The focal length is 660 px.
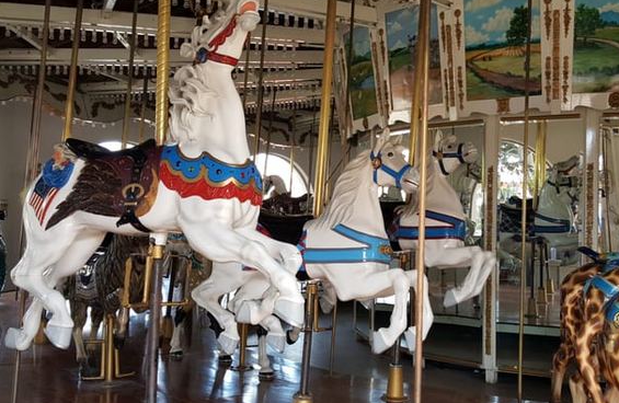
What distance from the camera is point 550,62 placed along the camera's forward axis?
20.6 ft

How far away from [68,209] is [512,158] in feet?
17.8

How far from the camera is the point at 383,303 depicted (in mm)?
8187

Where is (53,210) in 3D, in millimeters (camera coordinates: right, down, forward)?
(-1393, 51, 3658)

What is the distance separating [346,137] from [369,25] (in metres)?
1.42

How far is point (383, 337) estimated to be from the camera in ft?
12.5

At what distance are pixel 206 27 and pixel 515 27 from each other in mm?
4014

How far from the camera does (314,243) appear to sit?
421 cm

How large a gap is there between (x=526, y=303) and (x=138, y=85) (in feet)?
26.8

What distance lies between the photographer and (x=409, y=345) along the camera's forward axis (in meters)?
4.31

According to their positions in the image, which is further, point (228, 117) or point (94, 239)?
point (94, 239)

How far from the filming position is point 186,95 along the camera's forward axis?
3.22 metres

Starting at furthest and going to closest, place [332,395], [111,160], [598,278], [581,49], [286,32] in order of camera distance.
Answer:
[286,32] → [581,49] → [332,395] → [111,160] → [598,278]

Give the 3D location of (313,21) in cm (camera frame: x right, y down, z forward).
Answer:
(6, -227, 835)

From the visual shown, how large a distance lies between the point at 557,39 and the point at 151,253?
4.72m

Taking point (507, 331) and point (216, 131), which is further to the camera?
point (507, 331)

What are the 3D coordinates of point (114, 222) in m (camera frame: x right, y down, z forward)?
(-0.99, 0.11, 3.42)

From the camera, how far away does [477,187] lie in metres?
7.27

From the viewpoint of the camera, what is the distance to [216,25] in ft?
10.7

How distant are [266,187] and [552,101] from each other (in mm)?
5034

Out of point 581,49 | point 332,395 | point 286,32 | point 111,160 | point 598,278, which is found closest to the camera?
point 598,278

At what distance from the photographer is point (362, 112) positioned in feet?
26.1

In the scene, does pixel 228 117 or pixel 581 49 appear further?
pixel 581 49
